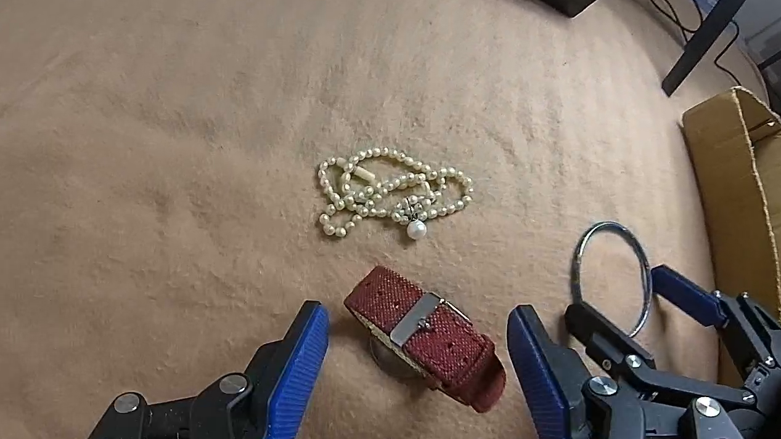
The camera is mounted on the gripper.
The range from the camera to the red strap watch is 109mm.
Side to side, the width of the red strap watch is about 22mm.
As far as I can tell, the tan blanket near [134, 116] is 139mm from the camera.
